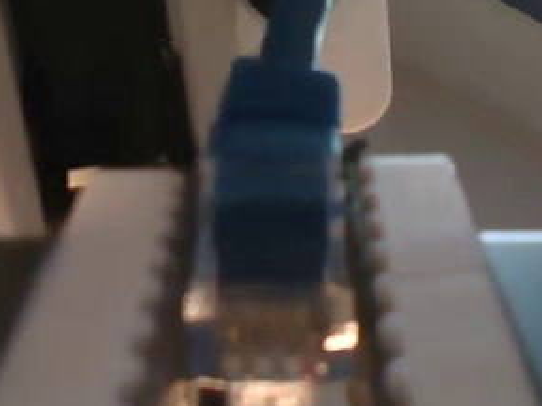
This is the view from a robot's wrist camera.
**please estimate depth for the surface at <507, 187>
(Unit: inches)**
86.5 in

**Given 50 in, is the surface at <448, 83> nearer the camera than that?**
no

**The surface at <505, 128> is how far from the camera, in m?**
2.253 m

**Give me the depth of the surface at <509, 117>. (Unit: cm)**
224.0 cm

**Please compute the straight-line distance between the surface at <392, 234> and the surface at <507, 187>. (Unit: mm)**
2140 mm

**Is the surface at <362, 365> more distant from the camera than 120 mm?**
no

